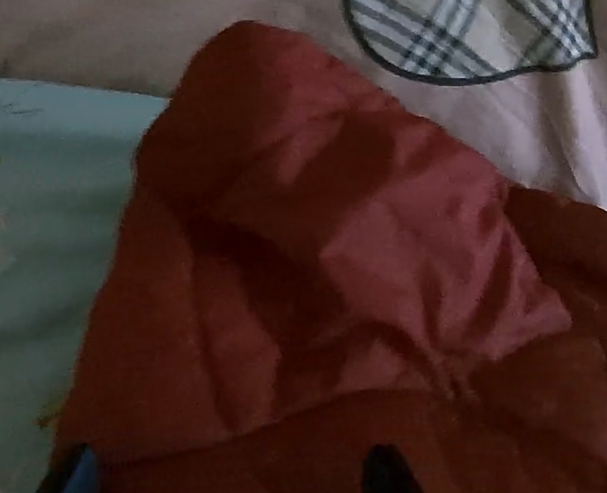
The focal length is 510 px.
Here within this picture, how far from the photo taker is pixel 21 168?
26.0 centimetres

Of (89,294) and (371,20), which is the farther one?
(371,20)

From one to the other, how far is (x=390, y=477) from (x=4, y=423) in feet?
0.567

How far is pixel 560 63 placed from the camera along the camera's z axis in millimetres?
317

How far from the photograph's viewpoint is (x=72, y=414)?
111 millimetres

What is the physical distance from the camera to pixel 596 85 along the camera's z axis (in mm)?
330

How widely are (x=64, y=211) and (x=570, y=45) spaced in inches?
13.70

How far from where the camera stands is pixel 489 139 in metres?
0.357

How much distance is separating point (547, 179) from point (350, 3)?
21.2 cm

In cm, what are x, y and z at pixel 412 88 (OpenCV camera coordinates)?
(7.5, -10.6, 32.7)

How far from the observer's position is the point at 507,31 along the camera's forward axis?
0.306 metres

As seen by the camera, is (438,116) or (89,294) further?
(438,116)

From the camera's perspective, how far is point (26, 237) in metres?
0.239

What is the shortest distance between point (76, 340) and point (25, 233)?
0.067 m

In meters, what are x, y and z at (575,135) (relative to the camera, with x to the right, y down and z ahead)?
(0.213, -0.093, 0.354)

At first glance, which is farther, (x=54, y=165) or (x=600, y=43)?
(x=600, y=43)

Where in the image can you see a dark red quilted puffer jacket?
[362, 360]

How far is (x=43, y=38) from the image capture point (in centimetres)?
28.4
